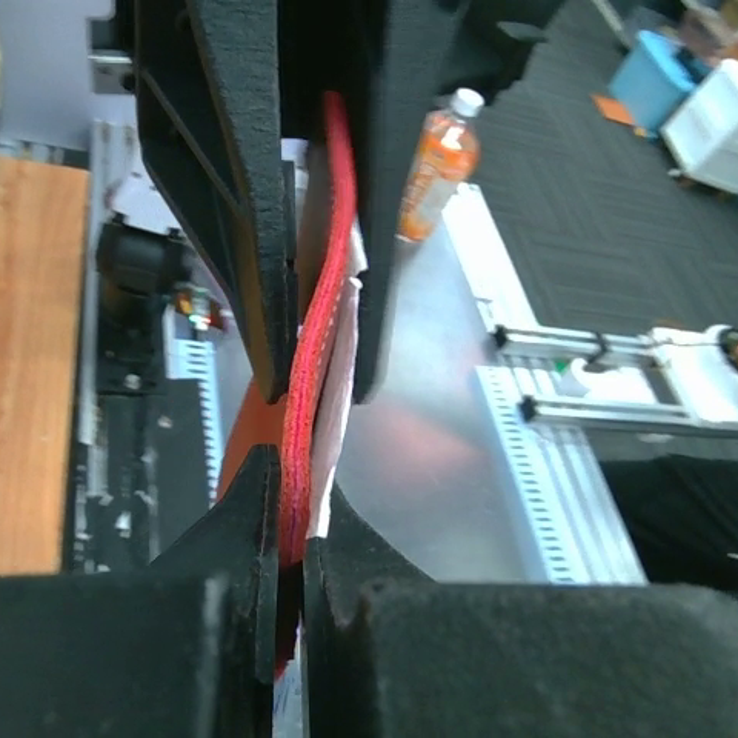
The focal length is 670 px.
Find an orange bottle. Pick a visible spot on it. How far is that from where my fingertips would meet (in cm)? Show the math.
Where the fingertips would meet: pixel (293, 458), depth ≈ 14.9 cm
Orange bottle: pixel (449, 142), depth ≈ 80.9 cm
Ahead = object depth - fingertip depth = 80.9 - 14.9 = 66.0 cm
Right of the fingertips ≈ 18.8 cm
Down from the fingertips ≈ -30.4 cm
Straight-line distance = √(ahead² + right² + down²) = √(66.0² + 18.8² + (-30.4)²) = 75.1 cm
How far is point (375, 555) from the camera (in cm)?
8.6
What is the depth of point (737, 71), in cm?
332.8
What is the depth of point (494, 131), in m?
3.125
